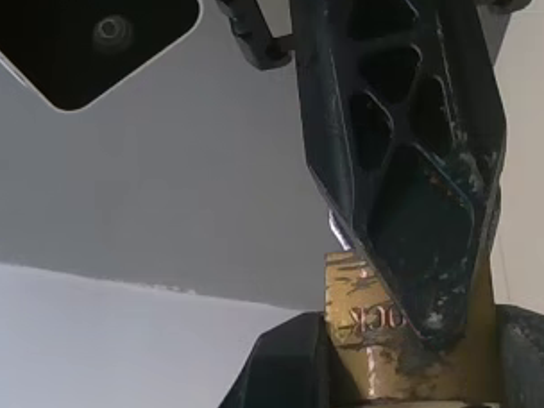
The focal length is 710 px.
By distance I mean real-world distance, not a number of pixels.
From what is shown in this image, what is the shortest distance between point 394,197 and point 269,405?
0.032 meters

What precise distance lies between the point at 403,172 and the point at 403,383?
2.7 centimetres

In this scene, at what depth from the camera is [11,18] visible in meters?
0.144

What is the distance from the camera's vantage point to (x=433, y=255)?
8.8 centimetres

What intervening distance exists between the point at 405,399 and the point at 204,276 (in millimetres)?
747

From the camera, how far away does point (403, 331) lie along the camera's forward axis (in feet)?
0.284

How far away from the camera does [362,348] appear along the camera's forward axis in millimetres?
88

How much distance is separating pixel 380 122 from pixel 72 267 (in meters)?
0.774

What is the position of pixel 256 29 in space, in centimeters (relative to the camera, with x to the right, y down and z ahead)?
(-0.2, -3.3, 13.9)

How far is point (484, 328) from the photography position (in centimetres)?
8.7

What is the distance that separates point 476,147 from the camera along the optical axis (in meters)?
0.089

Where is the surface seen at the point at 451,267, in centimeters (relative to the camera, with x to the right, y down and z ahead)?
(2.3, 0.8, 8.7)

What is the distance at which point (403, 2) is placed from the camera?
10.1 centimetres

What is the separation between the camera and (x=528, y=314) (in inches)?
3.35

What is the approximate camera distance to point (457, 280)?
86 mm

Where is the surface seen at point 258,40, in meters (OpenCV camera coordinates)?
(-0.002, -0.032, 0.142)
